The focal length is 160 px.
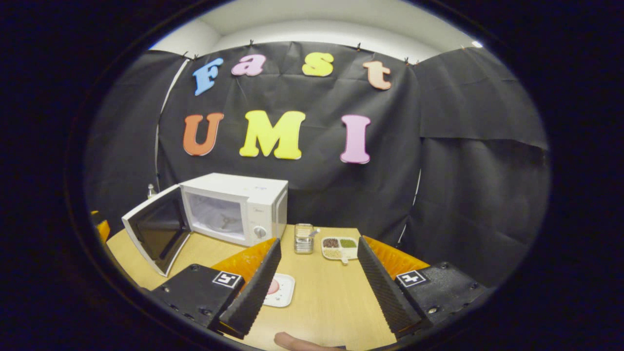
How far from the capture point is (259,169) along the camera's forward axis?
82.3 cm

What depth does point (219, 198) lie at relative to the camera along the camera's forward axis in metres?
0.481

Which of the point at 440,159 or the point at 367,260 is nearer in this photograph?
the point at 367,260

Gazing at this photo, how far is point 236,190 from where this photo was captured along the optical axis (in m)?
0.532

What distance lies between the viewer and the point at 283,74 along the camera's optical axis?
2.411 ft

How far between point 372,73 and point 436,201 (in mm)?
947

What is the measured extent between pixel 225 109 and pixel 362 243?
0.983 meters

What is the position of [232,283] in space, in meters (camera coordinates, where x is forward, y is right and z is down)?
(0.061, -0.045, 0.067)

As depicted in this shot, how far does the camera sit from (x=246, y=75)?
0.715 metres

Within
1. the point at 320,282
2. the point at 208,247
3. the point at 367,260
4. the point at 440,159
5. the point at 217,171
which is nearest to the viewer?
the point at 367,260

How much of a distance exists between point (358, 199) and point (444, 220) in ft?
1.753

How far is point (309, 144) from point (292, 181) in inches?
9.61

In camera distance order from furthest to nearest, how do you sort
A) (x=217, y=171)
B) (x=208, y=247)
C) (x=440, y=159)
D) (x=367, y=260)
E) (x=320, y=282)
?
1. (x=217, y=171)
2. (x=440, y=159)
3. (x=208, y=247)
4. (x=320, y=282)
5. (x=367, y=260)

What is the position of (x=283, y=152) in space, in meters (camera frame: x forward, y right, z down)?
(0.815, -0.157, -0.156)

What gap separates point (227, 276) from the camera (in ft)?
0.218

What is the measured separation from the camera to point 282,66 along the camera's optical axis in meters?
0.719

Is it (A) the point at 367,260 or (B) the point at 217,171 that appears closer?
(A) the point at 367,260

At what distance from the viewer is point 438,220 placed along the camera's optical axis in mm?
631

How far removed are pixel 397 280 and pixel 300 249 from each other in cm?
55.3

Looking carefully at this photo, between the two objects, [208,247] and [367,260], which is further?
[208,247]

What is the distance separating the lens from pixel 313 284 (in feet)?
1.241

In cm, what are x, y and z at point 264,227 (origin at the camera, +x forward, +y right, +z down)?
(46.3, -15.3, 17.7)

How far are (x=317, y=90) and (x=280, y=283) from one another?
1.006m
